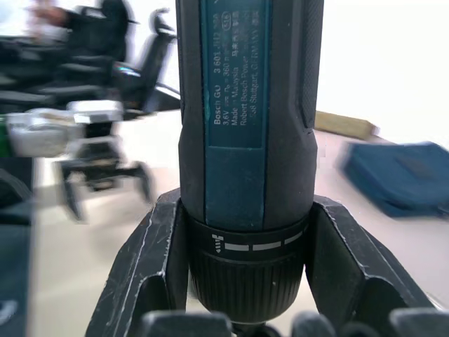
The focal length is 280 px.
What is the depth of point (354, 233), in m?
0.066
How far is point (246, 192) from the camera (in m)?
0.066
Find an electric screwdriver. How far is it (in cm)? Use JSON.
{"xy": [248, 144], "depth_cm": 6.3}
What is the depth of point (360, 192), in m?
0.498
